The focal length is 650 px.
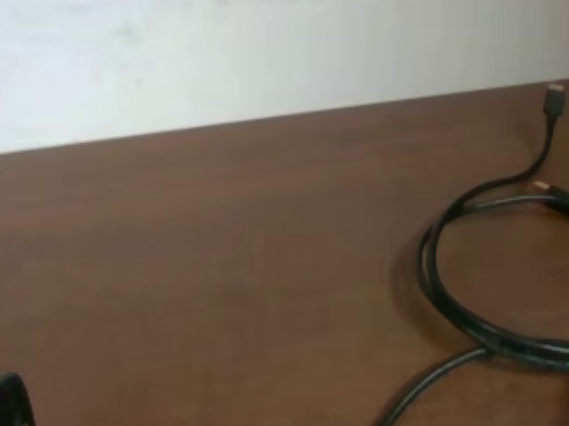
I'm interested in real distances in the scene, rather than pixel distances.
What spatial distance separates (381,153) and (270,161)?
0.308 feet

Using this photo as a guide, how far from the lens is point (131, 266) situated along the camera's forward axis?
17.37 inches

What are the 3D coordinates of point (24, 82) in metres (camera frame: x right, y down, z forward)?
(-0.230, -0.118, 0.595)

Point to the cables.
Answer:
[552,280]

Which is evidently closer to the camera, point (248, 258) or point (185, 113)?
point (248, 258)

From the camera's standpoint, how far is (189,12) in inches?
22.47

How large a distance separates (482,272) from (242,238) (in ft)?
0.539

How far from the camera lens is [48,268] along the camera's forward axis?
0.452 m

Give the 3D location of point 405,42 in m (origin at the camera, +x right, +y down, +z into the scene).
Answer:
(0.115, -0.162, 0.596)

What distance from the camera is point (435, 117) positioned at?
1.901 ft

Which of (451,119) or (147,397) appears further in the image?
(451,119)

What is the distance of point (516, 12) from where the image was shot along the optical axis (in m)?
0.587

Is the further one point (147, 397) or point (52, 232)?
point (52, 232)

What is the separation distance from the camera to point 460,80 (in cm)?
61.8

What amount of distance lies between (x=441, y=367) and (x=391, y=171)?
0.214m

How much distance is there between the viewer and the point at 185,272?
0.427m

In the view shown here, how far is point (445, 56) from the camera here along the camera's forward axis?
0.605 meters

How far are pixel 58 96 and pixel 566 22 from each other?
1.587 feet
